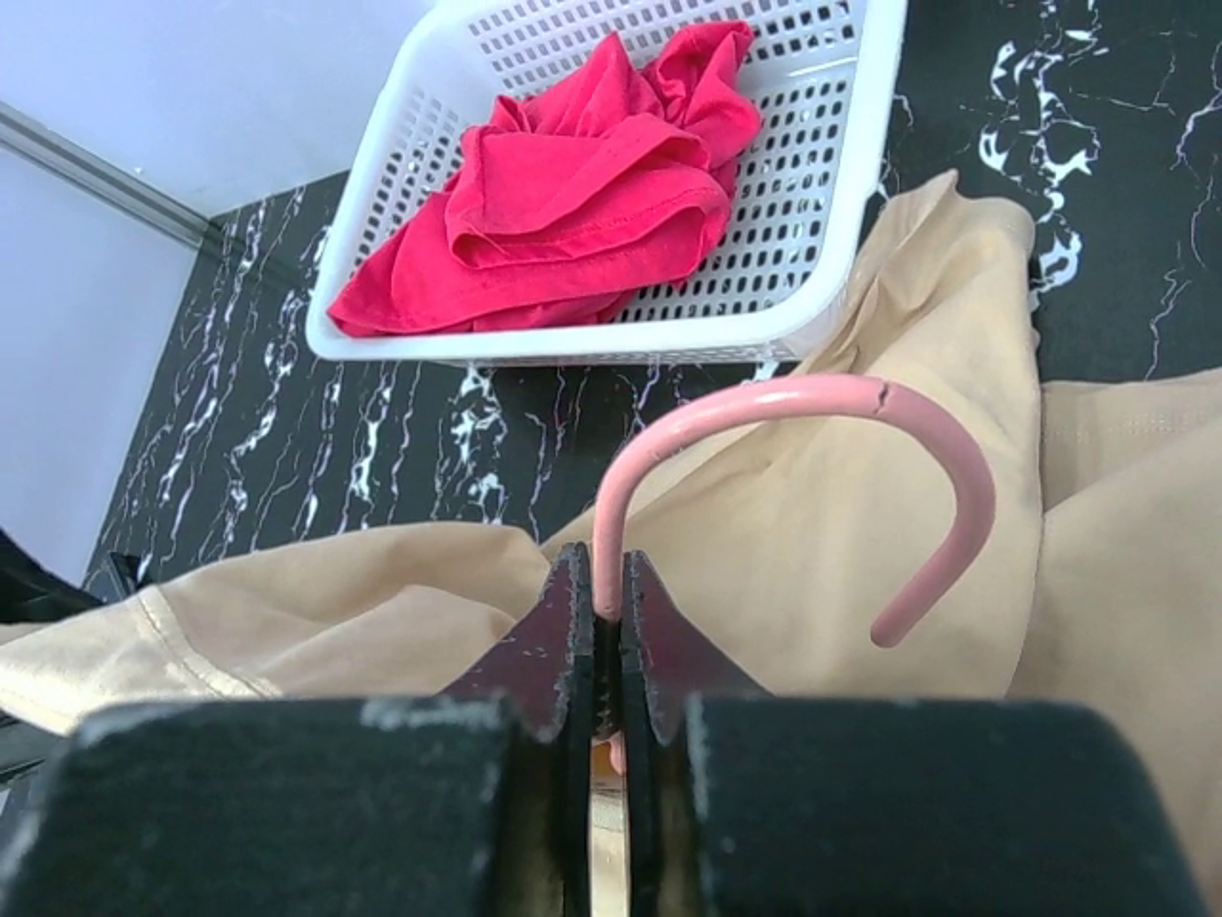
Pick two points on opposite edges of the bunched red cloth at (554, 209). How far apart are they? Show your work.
Physical size ≈ 26.9 cm
Edge pixels: (340, 332), (746, 100)
Size in pixels = √((746 - 340)² + (332 - 100)²) = 468 px
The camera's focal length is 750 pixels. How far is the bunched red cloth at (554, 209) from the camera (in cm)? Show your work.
Distance = focal length · physical size / size in pixels = 750 · 26.9 / 468 = 43.1 cm
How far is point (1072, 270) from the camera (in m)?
0.338
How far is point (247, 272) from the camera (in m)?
0.770
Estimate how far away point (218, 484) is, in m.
0.673
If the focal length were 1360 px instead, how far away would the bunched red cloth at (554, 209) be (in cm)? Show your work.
Distance = focal length · physical size / size in pixels = 1360 · 26.9 / 468 = 78.2 cm
